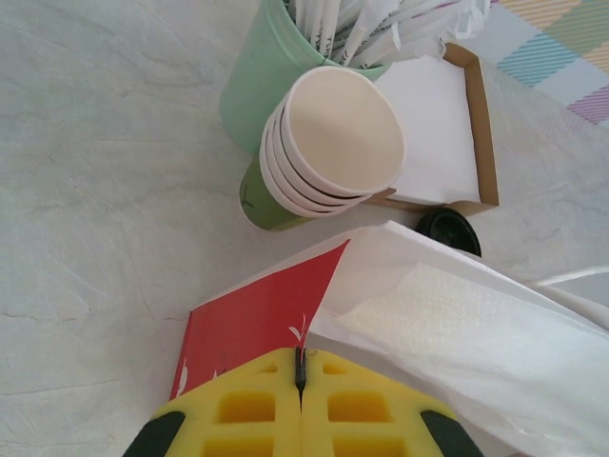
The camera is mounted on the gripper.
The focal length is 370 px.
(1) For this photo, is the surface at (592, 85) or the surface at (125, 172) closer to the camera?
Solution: The surface at (125, 172).
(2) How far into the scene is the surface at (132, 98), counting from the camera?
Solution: 13.5 inches.
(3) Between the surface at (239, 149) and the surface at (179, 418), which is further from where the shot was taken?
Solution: The surface at (239, 149).
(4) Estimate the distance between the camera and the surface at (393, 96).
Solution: 16.7 inches.
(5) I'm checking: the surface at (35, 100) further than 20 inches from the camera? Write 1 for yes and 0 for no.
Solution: 0
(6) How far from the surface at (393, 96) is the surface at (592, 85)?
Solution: 16.5 inches.
